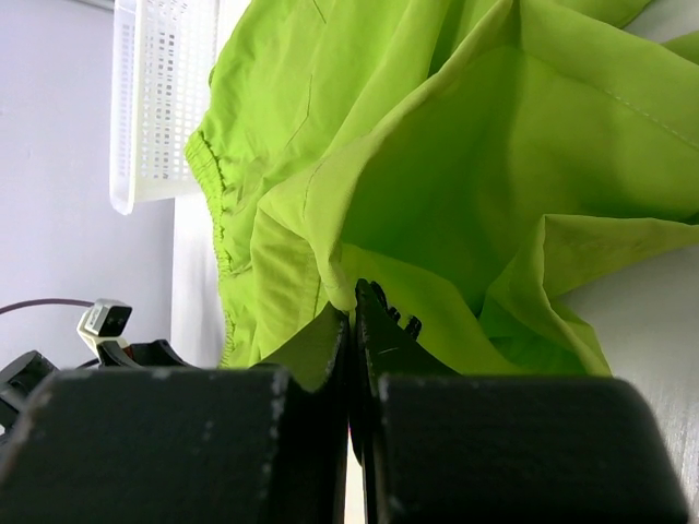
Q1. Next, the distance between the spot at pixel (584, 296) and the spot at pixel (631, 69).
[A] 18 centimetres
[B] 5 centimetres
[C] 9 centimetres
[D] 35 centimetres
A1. C

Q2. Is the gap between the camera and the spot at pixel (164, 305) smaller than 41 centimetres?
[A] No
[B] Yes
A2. A

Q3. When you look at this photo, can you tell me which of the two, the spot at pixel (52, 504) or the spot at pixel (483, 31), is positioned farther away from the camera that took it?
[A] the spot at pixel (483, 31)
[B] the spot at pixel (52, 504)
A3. A

